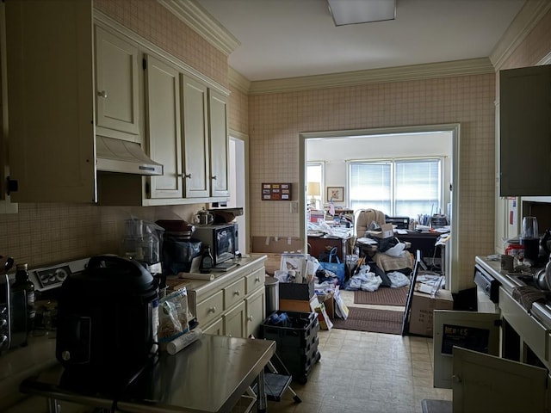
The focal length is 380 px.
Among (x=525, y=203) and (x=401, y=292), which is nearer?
(x=525, y=203)

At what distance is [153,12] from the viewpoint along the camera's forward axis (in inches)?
94.4

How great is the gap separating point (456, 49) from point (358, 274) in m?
3.43

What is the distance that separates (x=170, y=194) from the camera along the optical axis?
243 centimetres

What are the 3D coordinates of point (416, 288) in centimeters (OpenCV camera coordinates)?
(148, 86, 404)

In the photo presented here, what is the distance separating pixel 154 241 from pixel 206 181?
71 cm

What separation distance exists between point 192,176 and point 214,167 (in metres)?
0.34

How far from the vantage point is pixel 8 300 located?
1.29m

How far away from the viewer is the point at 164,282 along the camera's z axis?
2.07 metres

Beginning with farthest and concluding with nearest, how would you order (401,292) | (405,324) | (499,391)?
(401,292), (405,324), (499,391)

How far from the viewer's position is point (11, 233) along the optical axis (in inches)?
68.6

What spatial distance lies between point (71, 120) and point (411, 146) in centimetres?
765

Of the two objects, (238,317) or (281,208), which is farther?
(281,208)

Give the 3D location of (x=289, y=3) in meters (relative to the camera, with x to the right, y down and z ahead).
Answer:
(0.10, -1.39, 2.63)

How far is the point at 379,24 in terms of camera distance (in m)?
2.96

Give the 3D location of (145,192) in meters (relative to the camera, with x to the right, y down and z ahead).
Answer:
(-0.74, -0.08, 2.21)

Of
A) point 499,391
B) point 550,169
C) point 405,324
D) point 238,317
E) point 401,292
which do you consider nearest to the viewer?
point 499,391

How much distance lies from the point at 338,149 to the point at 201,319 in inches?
268

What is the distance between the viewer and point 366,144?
8.34 m

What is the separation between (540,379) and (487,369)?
0.72 feet

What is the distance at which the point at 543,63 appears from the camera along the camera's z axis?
2.59 metres

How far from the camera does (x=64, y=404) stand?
54.0 inches

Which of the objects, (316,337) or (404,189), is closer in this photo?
(316,337)
